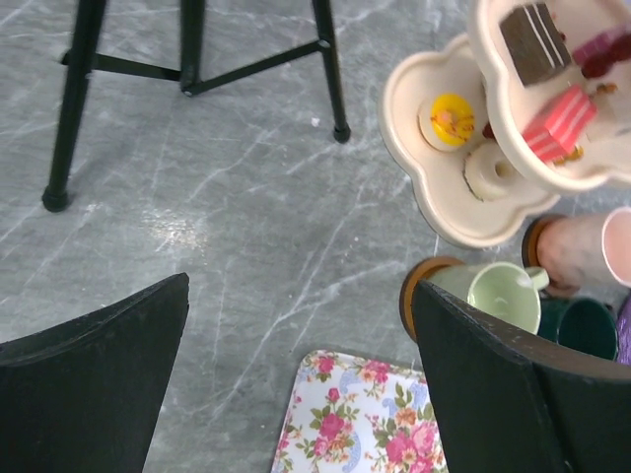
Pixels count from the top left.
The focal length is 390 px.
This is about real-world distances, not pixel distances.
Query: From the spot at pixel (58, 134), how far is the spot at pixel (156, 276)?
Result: 14.5 cm.
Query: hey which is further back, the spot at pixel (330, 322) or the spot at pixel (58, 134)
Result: The spot at pixel (330, 322).
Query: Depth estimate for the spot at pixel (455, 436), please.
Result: 10.3 cm.
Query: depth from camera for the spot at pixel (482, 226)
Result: 46.9 cm.
